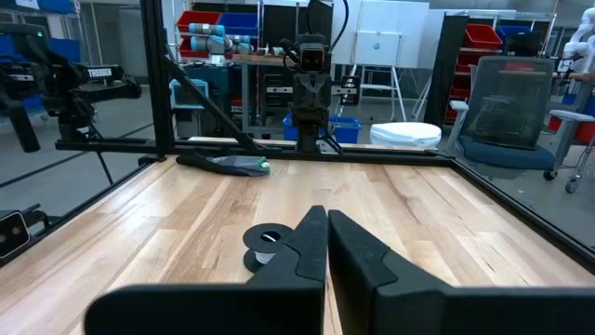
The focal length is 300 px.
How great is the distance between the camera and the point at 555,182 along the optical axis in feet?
9.310

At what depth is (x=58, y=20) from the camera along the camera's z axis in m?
3.870

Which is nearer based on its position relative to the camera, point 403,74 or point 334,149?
point 334,149

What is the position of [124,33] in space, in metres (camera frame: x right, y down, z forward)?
(-2.851, -2.226, 4.875)

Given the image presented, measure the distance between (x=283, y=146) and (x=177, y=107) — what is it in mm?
1947

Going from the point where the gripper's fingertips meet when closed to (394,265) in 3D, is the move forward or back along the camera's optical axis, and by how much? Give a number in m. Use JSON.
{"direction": "back", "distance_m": 0.043}

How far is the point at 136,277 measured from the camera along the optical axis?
1.120 feet

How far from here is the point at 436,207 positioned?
0.545 m

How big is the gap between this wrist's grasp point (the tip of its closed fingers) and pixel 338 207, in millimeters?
430

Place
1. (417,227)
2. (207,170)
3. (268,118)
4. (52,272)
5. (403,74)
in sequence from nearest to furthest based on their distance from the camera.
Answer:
(52,272) → (417,227) → (207,170) → (268,118) → (403,74)

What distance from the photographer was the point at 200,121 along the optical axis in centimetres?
284.1

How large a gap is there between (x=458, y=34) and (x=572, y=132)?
2.548m

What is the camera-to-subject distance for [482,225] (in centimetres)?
49.1

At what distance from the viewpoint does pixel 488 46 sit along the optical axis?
162.39 inches

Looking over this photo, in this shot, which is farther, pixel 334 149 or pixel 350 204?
pixel 334 149

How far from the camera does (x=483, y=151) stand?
1.927m

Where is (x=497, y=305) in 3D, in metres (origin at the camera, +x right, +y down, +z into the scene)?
(0.024, 0.016, 0.036)

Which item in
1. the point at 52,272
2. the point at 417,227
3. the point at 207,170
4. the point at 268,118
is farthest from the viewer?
the point at 268,118

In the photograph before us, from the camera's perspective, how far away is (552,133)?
2.345 m

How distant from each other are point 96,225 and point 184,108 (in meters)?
2.163

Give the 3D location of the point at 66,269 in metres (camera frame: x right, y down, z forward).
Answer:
(-0.271, 0.116, 0.348)

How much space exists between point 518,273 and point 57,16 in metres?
5.143

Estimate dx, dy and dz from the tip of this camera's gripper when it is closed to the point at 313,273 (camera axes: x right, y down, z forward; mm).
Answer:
(-7, 3, -47)

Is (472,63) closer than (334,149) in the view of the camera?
No

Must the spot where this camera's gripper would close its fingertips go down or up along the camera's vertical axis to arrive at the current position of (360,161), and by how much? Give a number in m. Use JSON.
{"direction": "up", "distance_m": 0.039}

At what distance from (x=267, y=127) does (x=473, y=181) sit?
246.9cm

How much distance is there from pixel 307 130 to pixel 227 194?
11.01 inches
